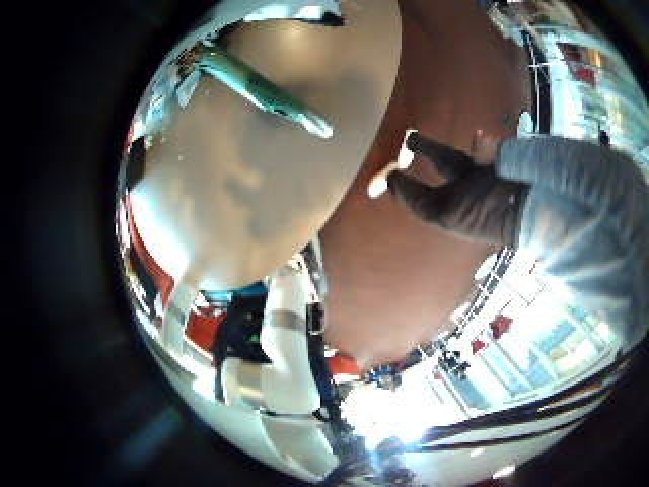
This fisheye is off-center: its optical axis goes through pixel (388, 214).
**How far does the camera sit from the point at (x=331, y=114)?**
6.8 in.

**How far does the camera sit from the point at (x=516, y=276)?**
79.5 in.

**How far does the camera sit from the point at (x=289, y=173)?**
7.3 in.

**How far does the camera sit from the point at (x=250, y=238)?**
7.7 in.

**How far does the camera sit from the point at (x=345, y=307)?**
58.2 in.

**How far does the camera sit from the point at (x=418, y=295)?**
73.2 in.

